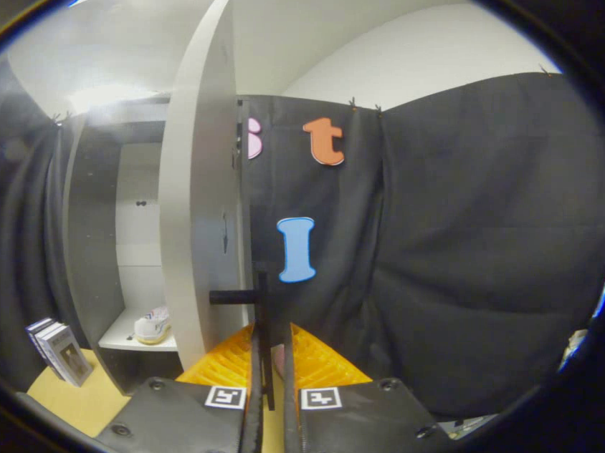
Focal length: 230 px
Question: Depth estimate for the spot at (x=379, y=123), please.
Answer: 32.1cm

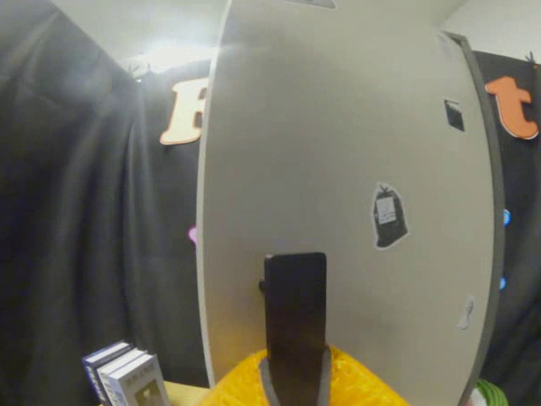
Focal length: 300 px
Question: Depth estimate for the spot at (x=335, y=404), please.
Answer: 7.4cm

